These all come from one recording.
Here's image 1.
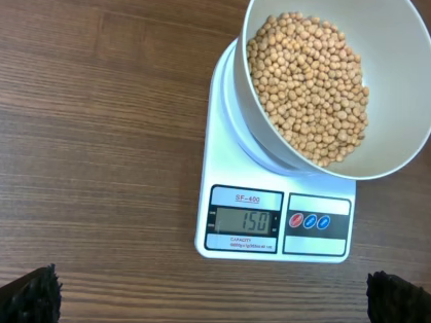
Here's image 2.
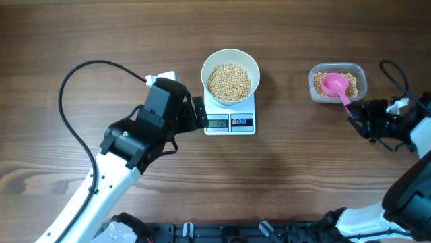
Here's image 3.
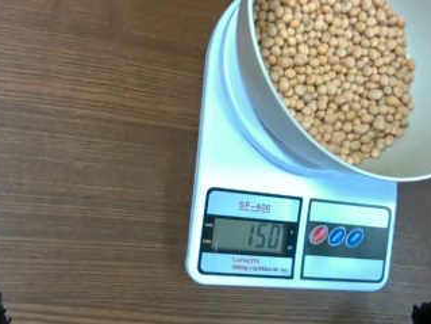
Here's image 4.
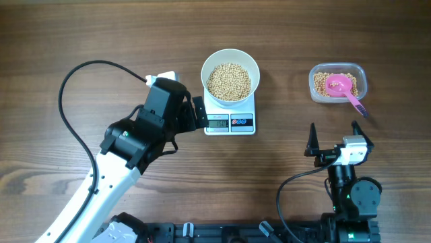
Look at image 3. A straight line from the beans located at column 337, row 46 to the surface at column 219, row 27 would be 8 cm long.
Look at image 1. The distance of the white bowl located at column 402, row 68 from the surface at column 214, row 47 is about 17 cm.
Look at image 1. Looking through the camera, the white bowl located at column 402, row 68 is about 28 cm away.
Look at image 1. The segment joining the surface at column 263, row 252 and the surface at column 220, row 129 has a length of 11 cm.
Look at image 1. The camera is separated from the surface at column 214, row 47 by 32 cm.
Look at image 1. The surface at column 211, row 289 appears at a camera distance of 29 cm.
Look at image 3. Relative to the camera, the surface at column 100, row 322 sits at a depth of 27 cm.
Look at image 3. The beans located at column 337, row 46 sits 28 cm from the camera.
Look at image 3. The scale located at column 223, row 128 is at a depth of 28 cm.
